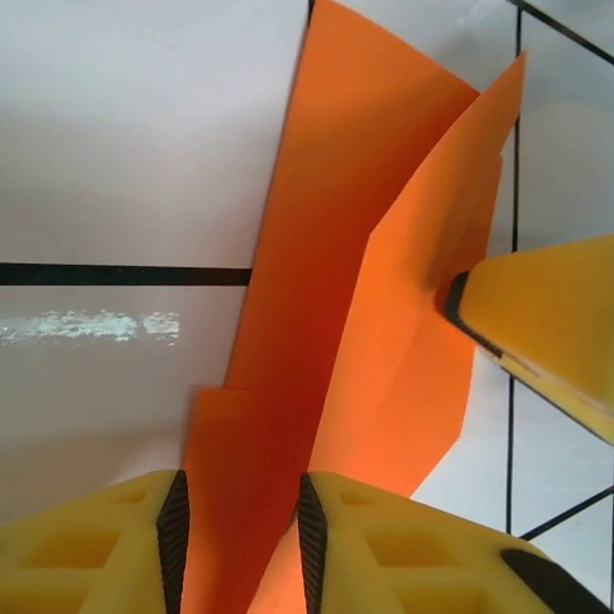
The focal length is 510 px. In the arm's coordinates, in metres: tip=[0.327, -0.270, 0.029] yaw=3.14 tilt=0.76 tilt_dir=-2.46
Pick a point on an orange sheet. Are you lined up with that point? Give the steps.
Orange sheet: pixel (374, 102)
Spot straight below the gripper: (189, 466)
Gap right in the picture ≈ 0.056 m
Gap up in the picture ≈ 0.090 m
Picture right, in the arm's axes = (cos(yaw), sin(yaw)) = (cos(3.14), sin(3.14)) = (-1.000, 0.002)
Picture up, in the arm's axes = (-sin(yaw), cos(yaw)) = (-0.002, -1.000)
Move = gap right × picture right + gap up × picture up = 0.056 × (-1.000, 0.002) + 0.090 × (-0.002, -1.000) = (-0.056, -0.090) m
New position = tip + move = (0.327, -0.270) + (-0.056, -0.090) = (0.271, -0.360) m
Length of the move = √((-0.056)² + (-0.090)²) = 0.106 m
Lined up (within 0.02 m)? 0.106 ≥ 0.02, so no
